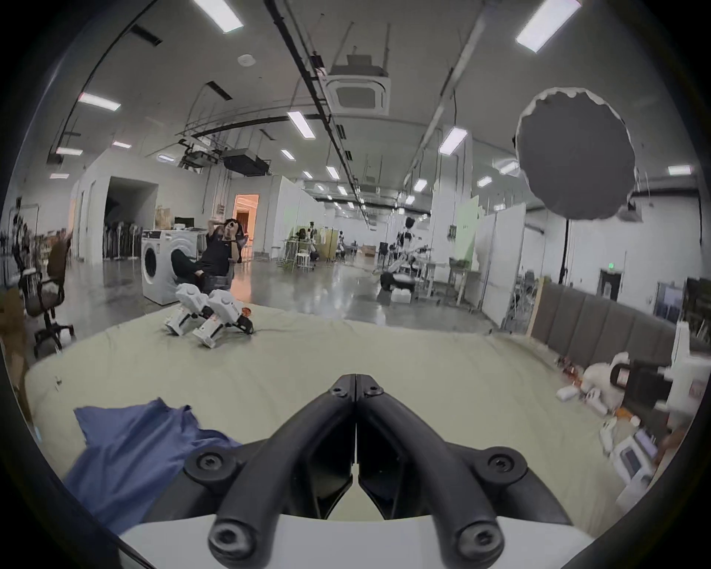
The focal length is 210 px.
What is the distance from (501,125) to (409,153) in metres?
3.181

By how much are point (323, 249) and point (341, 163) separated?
3.029 meters

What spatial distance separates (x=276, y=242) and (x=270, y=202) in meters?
1.379

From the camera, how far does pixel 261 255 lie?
631.9cm

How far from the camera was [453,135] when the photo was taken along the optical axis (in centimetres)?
318.4

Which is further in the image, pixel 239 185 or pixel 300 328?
pixel 239 185

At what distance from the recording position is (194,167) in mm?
5002

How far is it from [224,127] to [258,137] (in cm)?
169.5

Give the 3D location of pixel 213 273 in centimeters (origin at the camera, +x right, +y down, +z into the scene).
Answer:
(-124.4, -10.0, 156.2)

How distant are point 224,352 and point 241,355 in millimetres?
59

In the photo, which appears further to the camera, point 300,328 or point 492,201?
point 492,201

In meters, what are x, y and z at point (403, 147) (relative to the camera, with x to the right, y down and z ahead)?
(1.515, -4.406, 5.679)

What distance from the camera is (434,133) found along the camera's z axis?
4765mm

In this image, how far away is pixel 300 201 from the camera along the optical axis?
6701 millimetres

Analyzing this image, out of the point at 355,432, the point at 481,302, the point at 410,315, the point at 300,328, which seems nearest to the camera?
the point at 355,432

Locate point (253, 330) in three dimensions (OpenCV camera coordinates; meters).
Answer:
(-0.386, 0.172, 0.720)

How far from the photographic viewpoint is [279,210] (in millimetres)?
6145

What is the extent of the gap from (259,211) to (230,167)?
1.900 meters

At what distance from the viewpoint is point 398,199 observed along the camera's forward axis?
691.4cm

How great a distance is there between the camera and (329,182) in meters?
7.002

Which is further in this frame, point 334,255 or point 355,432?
point 334,255

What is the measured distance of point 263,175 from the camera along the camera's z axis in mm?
6062

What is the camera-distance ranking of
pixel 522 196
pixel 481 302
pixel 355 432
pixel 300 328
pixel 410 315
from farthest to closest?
pixel 522 196
pixel 481 302
pixel 410 315
pixel 300 328
pixel 355 432
